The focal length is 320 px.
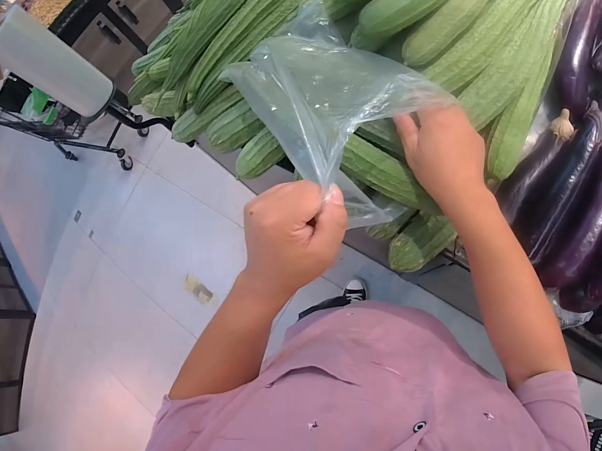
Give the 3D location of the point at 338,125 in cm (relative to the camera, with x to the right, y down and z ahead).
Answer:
(2.9, -8.0, 24.2)

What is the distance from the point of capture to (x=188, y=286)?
4.845 ft

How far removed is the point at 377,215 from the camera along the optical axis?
1.070ft

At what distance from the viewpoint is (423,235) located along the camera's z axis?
39.6 centimetres

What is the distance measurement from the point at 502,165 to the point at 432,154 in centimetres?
13.0

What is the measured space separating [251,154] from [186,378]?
0.33 meters

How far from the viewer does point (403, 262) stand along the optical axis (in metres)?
0.40

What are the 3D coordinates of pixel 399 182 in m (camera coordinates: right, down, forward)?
(0.106, -0.048, 0.332)

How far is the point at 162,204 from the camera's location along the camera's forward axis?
5.274 feet

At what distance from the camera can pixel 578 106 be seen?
29.9 cm

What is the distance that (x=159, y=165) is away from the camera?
1.68m

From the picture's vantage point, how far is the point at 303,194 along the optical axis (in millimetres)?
242

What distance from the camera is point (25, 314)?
173.6 cm

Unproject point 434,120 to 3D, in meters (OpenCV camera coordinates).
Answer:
(0.129, -0.107, 0.283)

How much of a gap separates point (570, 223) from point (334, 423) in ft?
1.35

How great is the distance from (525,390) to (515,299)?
0.319ft

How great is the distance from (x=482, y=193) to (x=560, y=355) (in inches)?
7.78
